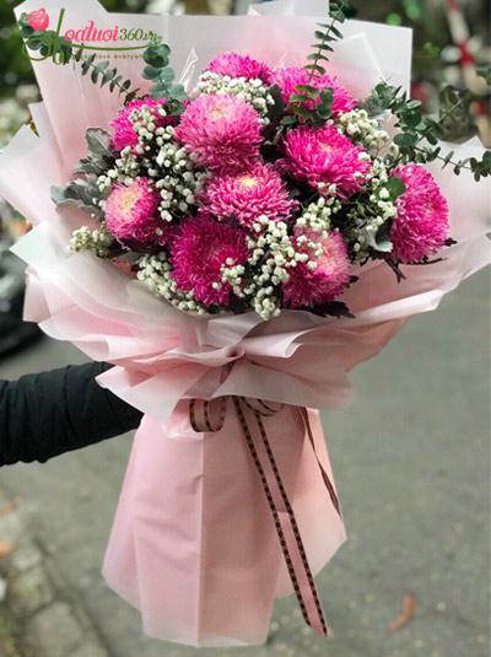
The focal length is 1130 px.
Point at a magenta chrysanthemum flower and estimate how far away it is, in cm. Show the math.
Position in the image: (419, 216)
Edges: (416, 262), (420, 166)
Size in the image = √((420 − 416)² + (262 − 166)²) = 96 px
Physical size ≈ 9.6 cm
Distance = focal length × physical size ÷ size in the image = 1130 × 9.6 ÷ 96 = 113.0 cm
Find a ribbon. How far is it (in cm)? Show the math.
Position in the image: (273, 488)
Edges: (233, 397), (327, 635)
Size in the image = √((327 − 233)² + (635 − 397)²) = 256 px
Physical size ≈ 29.1 cm
Distance = focal length × physical size ÷ size in the image = 1130 × 29.1 ÷ 256 = 128.4 cm
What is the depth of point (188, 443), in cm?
129.1
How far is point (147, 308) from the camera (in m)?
1.18
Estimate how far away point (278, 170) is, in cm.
111.9
